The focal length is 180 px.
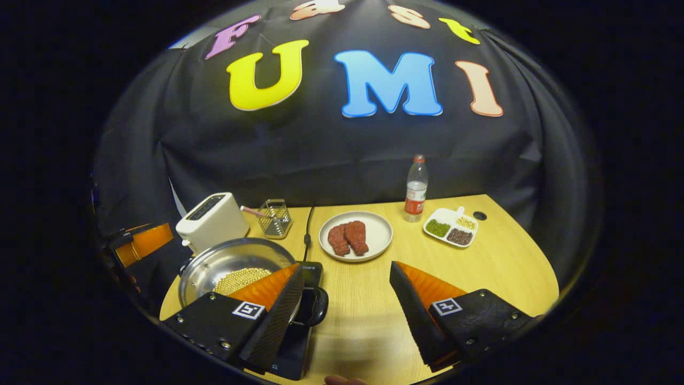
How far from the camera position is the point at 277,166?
581 millimetres

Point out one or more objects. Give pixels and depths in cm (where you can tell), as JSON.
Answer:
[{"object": "bottle", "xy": [416, 188], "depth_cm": 46.0}, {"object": "plate", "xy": [380, 229], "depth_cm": 48.8}, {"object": "pot", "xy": [235, 267], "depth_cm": 30.1}, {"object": "table", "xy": [481, 267]}, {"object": "black cooktop", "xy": [299, 331]}, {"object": "wire basket", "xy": [274, 218]}]

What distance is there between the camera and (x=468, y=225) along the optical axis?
16.27 inches

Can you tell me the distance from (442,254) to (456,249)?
48 mm

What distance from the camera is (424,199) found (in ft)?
1.550

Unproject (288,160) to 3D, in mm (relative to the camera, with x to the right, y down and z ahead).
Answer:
(-191, -147, 572)

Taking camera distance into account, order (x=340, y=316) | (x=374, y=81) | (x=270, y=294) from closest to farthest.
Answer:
(x=270, y=294) → (x=340, y=316) → (x=374, y=81)

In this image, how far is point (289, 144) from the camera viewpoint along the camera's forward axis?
544 mm

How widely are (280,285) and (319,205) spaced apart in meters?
0.569

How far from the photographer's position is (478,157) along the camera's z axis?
50.8 centimetres

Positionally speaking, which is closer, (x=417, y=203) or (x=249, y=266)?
(x=249, y=266)

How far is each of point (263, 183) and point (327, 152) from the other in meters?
0.286

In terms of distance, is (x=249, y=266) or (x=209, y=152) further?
(x=209, y=152)

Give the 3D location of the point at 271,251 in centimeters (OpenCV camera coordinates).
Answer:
(-14.4, 12.5, 30.9)

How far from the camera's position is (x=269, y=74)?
15.64 inches

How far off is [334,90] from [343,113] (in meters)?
0.100

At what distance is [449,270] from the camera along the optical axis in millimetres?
313

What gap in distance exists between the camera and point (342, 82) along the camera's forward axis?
1.428 ft
